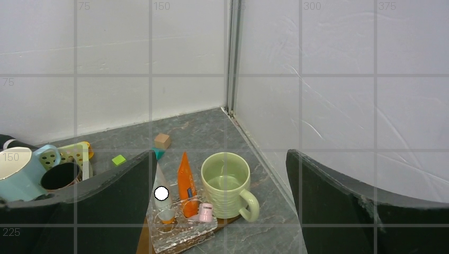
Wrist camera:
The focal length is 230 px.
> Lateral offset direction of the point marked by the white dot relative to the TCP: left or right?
Left
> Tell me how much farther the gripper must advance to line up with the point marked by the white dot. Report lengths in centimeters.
5.6 cm
